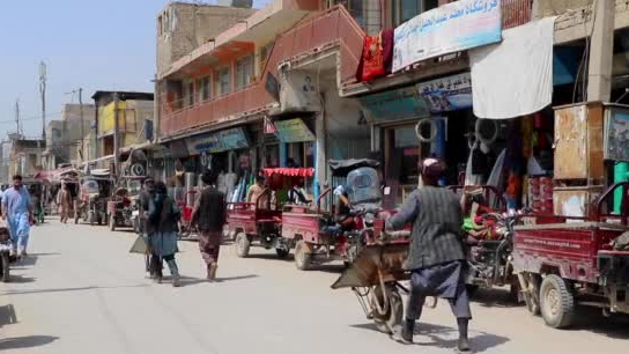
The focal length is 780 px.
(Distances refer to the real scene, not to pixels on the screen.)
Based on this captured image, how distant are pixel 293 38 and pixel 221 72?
43.4 feet

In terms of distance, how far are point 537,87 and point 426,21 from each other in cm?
385

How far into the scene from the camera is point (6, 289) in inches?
490

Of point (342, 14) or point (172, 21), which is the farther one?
point (172, 21)

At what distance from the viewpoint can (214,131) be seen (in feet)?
111

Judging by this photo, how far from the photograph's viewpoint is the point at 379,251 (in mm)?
8181

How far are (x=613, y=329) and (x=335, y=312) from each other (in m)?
3.24

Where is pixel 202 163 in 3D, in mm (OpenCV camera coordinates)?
(-5332, -635, 37291)

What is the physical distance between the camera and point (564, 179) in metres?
12.5

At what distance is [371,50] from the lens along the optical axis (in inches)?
764

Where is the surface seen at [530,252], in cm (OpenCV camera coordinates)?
(259, 91, 940)

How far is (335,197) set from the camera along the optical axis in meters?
15.3

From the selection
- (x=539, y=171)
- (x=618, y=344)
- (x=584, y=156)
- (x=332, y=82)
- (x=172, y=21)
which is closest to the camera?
(x=618, y=344)

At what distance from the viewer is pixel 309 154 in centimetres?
2735

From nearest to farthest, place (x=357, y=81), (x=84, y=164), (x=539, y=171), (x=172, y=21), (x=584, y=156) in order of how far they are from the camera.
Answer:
(x=584, y=156), (x=539, y=171), (x=357, y=81), (x=172, y=21), (x=84, y=164)

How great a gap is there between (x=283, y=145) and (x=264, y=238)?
10.1 m

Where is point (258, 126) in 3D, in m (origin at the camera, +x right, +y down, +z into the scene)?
(-2.21, -1.98, 30.81)

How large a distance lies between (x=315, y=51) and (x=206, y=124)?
12289mm

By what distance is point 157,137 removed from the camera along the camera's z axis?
41407 millimetres

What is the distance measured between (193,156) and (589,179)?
2955cm

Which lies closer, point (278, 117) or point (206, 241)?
point (206, 241)

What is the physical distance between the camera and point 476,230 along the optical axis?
11.0 m

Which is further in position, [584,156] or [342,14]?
[342,14]
